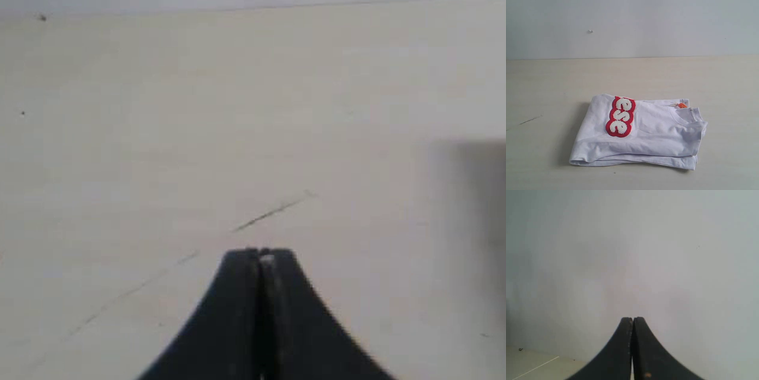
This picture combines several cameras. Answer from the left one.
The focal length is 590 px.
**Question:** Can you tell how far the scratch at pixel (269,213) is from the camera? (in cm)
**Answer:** 39.0 cm

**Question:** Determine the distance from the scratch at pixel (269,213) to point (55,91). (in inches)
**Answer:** 10.1 in

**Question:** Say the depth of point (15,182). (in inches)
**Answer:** 17.0 in

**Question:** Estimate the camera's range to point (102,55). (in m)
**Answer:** 0.581 m

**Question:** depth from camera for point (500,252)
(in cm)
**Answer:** 35.7 cm

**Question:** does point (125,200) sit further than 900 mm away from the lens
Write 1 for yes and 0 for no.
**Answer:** 0

